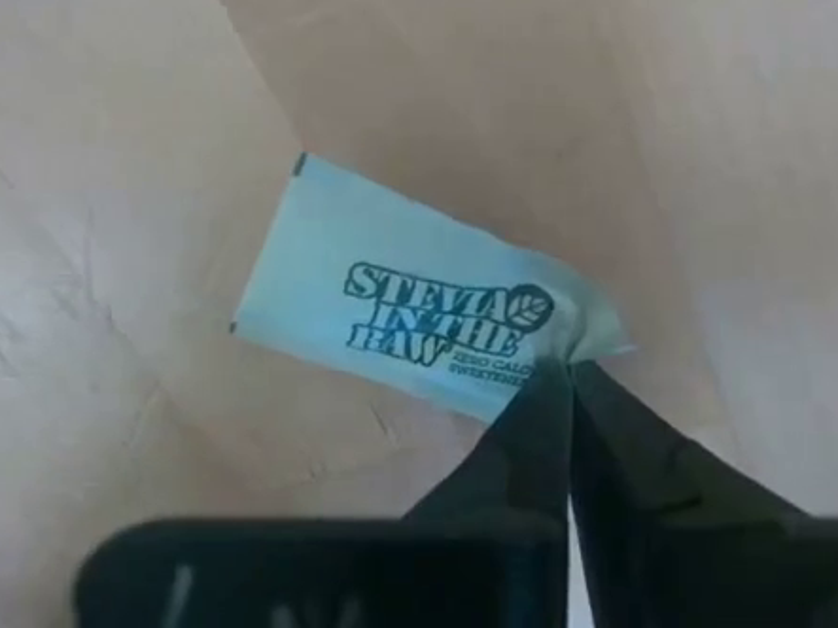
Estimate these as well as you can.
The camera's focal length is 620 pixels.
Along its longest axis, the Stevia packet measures 52 mm.
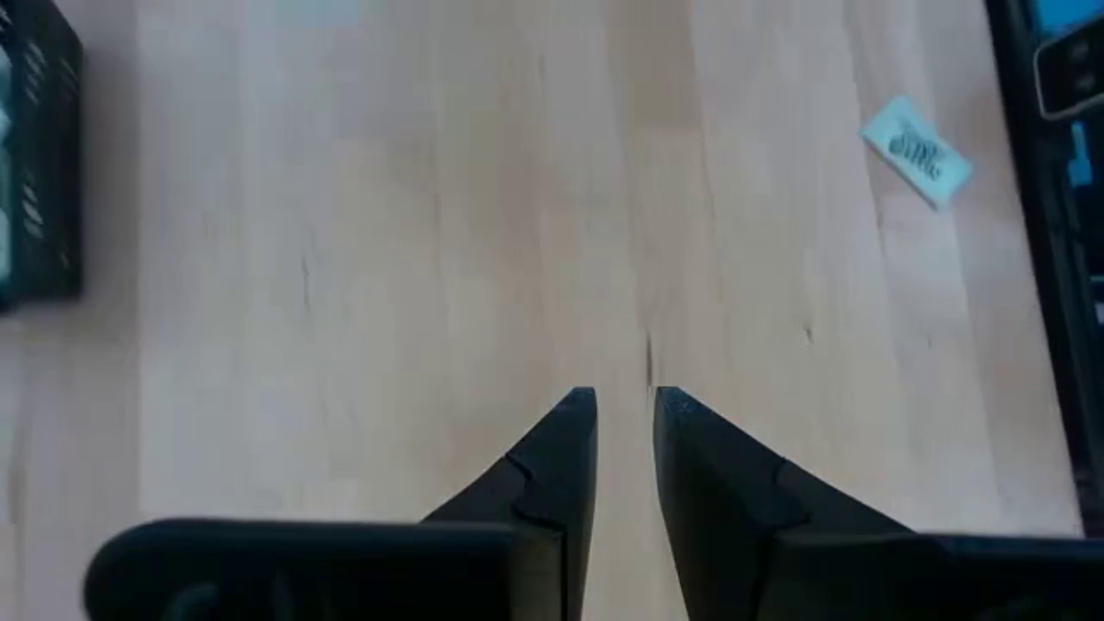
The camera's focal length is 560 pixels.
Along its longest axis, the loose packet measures 64 mm.
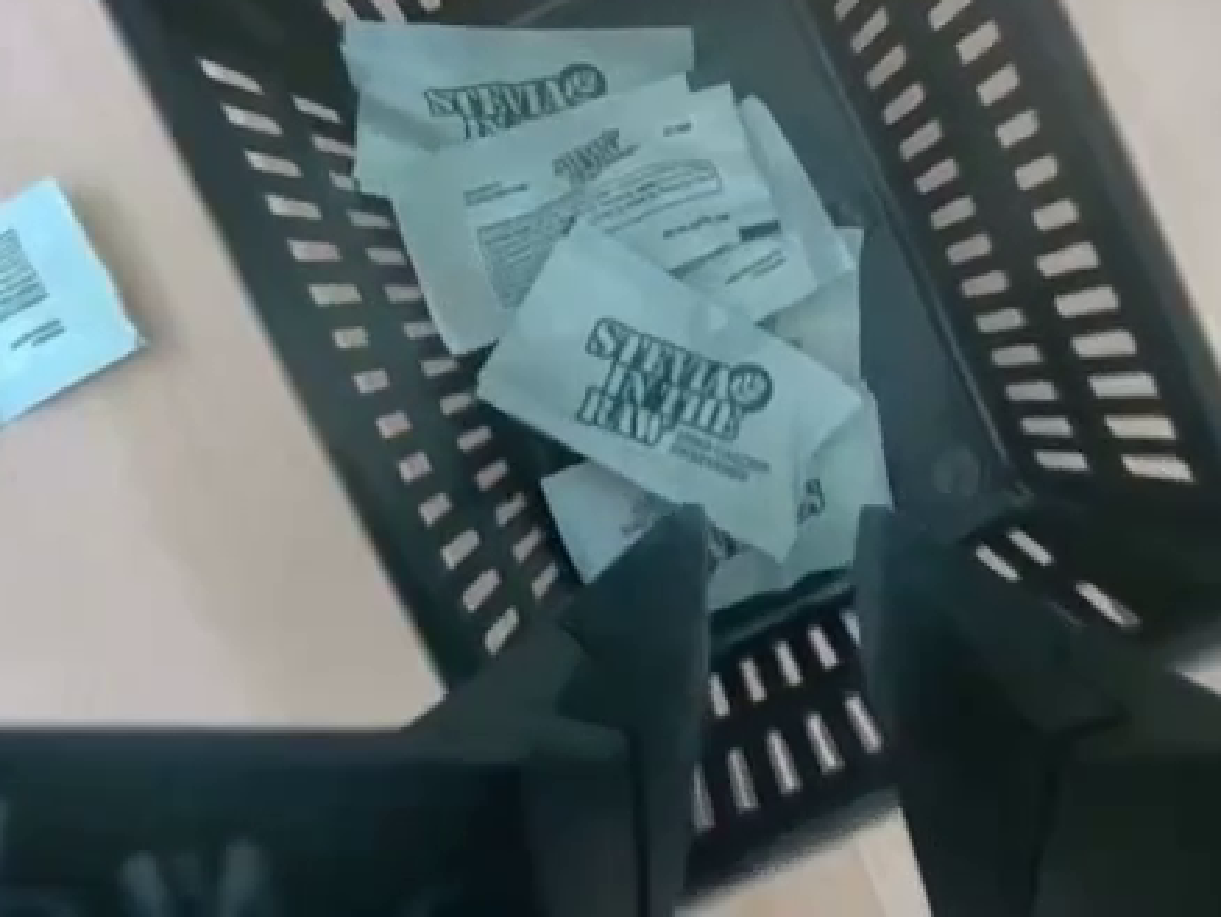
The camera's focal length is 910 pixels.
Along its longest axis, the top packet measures 61 mm.
